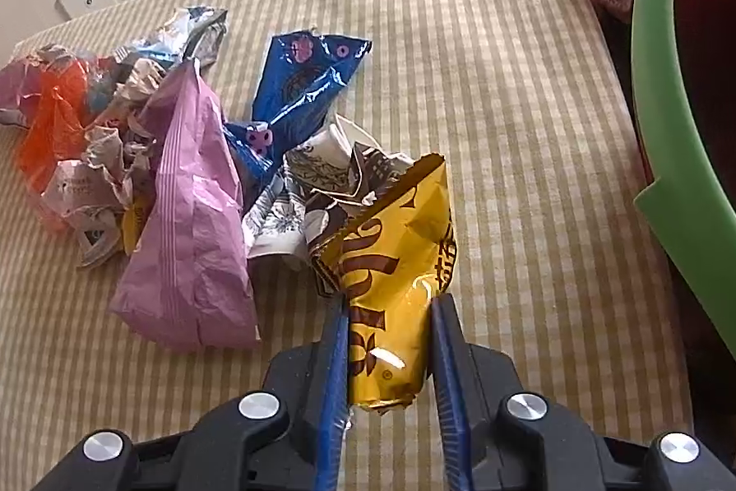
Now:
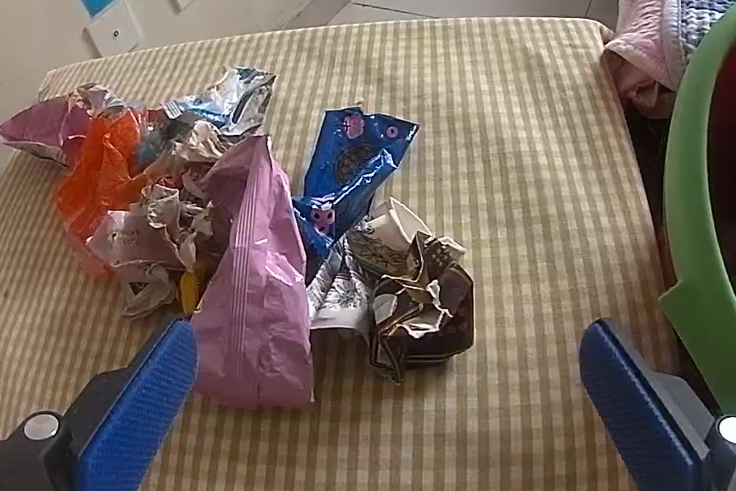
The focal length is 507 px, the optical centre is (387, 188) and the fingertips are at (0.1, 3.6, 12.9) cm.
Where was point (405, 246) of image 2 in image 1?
[345, 161]
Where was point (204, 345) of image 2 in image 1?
[143, 285]
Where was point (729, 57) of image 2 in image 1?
out of view
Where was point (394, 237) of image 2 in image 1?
[334, 153]
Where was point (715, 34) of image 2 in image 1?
out of view
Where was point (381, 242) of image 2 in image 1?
[322, 160]
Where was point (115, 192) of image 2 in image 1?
[69, 144]
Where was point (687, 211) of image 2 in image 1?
[656, 94]
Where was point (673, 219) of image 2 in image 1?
[644, 108]
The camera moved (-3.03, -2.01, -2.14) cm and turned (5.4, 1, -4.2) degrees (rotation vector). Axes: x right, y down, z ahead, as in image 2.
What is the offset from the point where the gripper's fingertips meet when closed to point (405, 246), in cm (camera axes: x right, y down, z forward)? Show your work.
Match in image 1: (345, 161)
Lens distortion: small
Corrected for the turn = (345, 161) rotated by (-5.4, -1, 4.2) degrees = (336, 205)
Disparity in x = 336 - 405 = -69 px
Pixels from centre = 336 - 387 = -51 px
Depth = (focal length * move right - pixels from centre * move ahead) / disparity = (507 * (-3.03) - (-51) * (-2.14)) / (-69) = (-1536.21 - 109.14) / (-69) = -1645.35 / (-69) = 23.8 cm
Right of the camera = (x - centre x) * depth / focal length = (405 - 387) * 23.8 / 507 = 0.8 cm
Down from the camera = (y - centre y) * depth / focal length = (246 - 188) * 23.8 / 507 = 2.7 cm
Offset = (right, down, depth) - fingertips = (0.8, 2.7, 23.8) - (0.1, 3.6, 12.9) = (0.7, -0.9, 10.9) cm
Would closing now pinch that exact spot? no
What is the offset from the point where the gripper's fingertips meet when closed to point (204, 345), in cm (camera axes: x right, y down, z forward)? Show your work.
Match in image 1: (143, 285)
Lens distortion: too large to triangulate
Depth ≈ 21.9 cm
Right of the camera ≈ -8.6 cm
Down from the camera ≈ 7.4 cm
Offset = (right, down, depth) - fingertips = (-8.6, 7.4, 21.9) - (0.1, 3.6, 12.9) = (-8.7, 3.8, 9.0) cm
Would closing now pinch that exact spot? no
